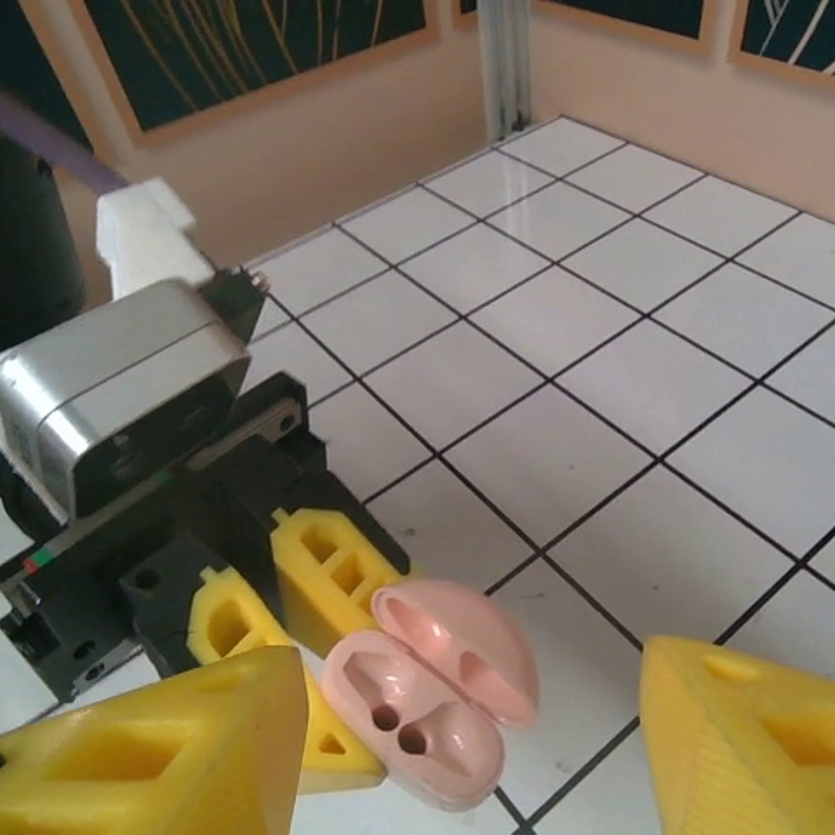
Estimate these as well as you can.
Q1. The lid at (446, 621) — depth? No need to be exact. Say it as you would aloud.
A1. Sixteen centimetres.

